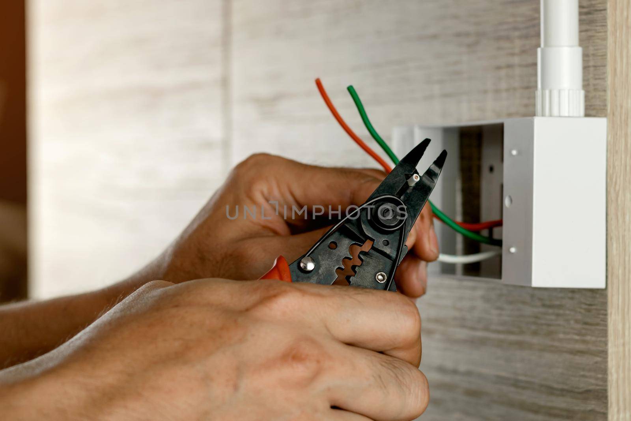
The width across the red electrical wire at <383, 162> works out to 0.3 centimetres.
Given the white cable at <468, 257> and the wire stripper tool, the farther one from the lens is the white cable.
